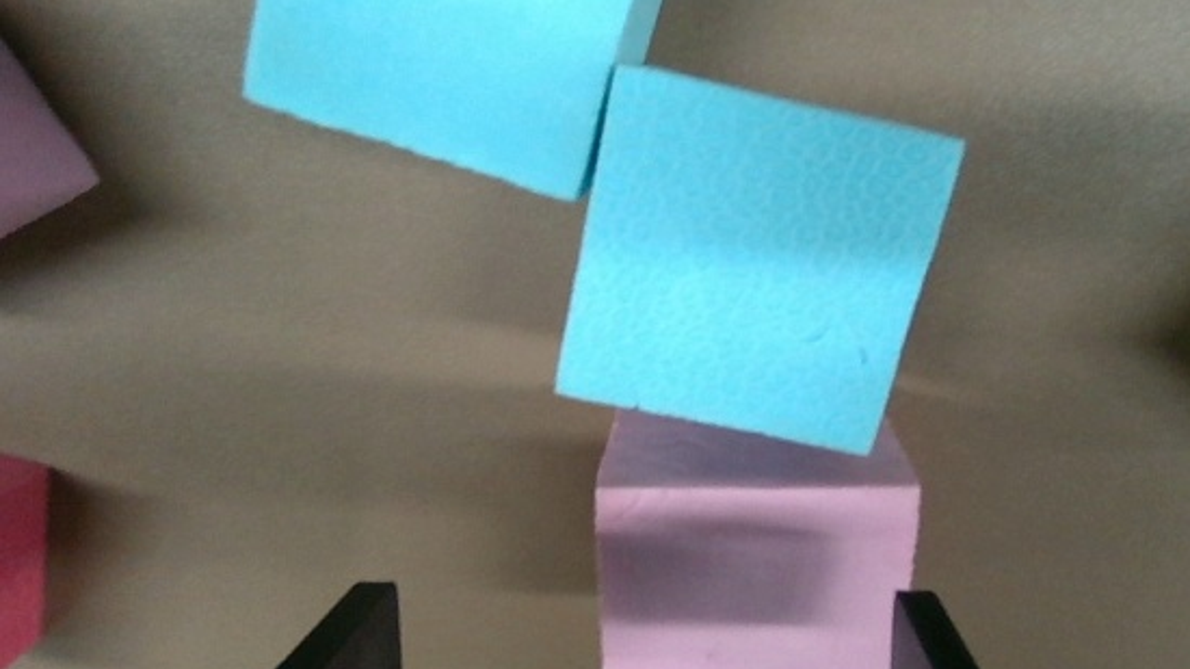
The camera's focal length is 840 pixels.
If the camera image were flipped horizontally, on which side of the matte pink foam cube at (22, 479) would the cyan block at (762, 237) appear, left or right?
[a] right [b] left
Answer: [b]
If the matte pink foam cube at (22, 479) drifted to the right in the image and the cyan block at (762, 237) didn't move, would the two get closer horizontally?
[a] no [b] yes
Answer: [b]
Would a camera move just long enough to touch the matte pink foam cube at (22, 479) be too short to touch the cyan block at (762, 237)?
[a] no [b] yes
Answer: [a]
